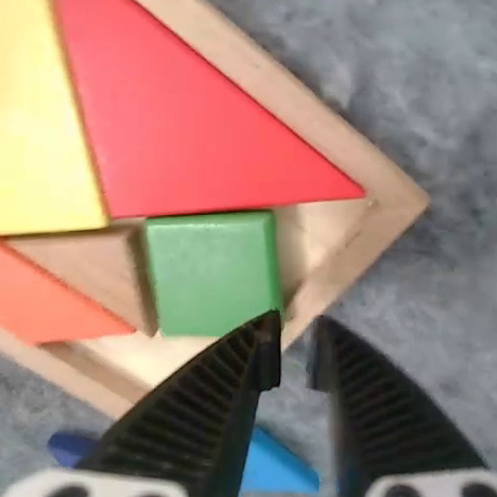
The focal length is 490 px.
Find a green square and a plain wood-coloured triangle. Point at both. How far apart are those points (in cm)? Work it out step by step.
Green square: at (214, 274), depth ≈ 14.1 cm
Plain wood-coloured triangle: at (88, 266), depth ≈ 14.4 cm
Offset across the image ≈ 3.7 cm
Depth offset = 14.4 − 14.1 = 0.3 cm
Total distance = √(offset across the image² + depth offset²) = √(3.7² + 0.3²) = 3.7 cm
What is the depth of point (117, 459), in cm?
7.9
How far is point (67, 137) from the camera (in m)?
0.13
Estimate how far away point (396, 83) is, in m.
0.13
